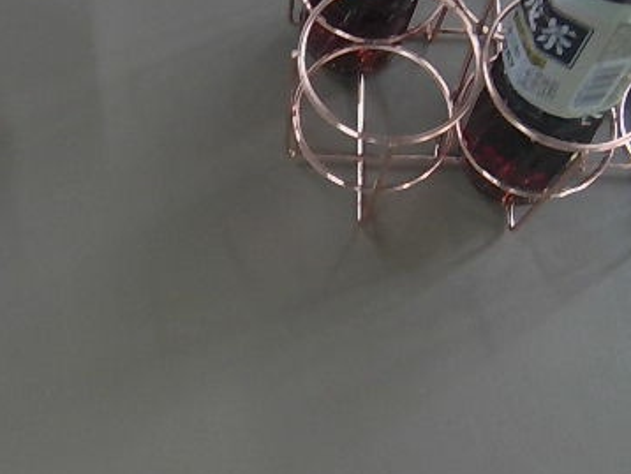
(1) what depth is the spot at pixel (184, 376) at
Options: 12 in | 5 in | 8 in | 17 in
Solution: 17 in
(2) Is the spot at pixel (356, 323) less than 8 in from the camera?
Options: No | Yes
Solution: No
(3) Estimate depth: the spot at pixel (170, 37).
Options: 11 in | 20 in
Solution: 20 in
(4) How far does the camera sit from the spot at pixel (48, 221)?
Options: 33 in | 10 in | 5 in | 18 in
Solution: 18 in
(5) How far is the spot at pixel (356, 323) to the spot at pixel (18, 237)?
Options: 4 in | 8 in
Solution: 8 in
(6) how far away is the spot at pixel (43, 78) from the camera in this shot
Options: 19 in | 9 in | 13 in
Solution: 19 in
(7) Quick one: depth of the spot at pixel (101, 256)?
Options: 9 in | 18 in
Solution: 18 in
